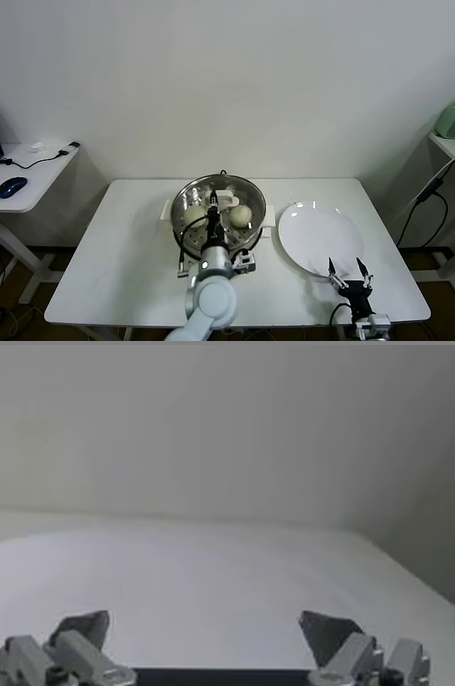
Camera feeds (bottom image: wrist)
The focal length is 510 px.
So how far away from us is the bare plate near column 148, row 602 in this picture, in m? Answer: 0.407 metres
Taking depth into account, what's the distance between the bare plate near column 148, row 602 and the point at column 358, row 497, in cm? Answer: 37.2 centimetres
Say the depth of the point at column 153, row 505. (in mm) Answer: 646 millimetres
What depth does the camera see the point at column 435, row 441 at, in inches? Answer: 26.4 inches
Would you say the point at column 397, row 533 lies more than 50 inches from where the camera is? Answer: No
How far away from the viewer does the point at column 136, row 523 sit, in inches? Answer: 24.3 inches
